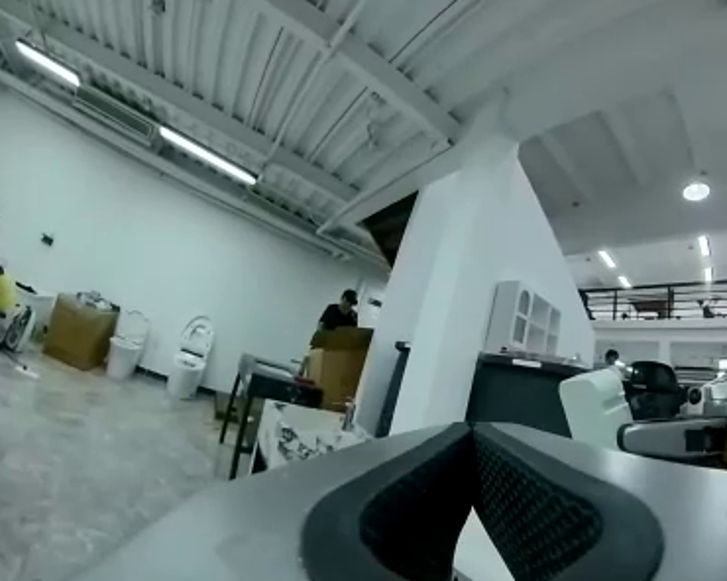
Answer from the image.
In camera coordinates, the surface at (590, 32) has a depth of 35.1 inches.
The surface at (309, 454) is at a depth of 47.8 inches.
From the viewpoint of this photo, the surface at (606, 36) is 33.1 inches away.
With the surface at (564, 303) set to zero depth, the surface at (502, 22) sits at -86.2 inches.
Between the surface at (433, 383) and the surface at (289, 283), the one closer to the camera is the surface at (433, 383).
